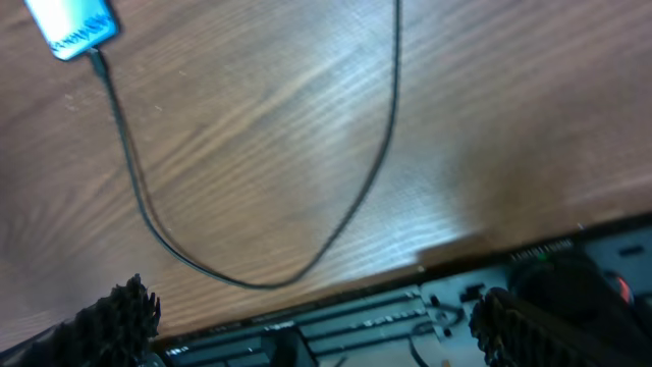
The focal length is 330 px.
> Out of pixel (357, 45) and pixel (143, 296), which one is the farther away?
pixel (357, 45)
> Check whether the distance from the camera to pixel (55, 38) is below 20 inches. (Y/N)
Y
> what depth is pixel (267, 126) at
about 11.6 inches
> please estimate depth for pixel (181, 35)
about 11.2 inches
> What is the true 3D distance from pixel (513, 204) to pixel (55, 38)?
about 17.0 inches
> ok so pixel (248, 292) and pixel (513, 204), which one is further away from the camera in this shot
pixel (248, 292)
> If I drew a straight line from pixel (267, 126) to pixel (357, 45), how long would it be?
about 4.0 inches
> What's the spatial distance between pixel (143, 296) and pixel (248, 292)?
about 11.2 inches
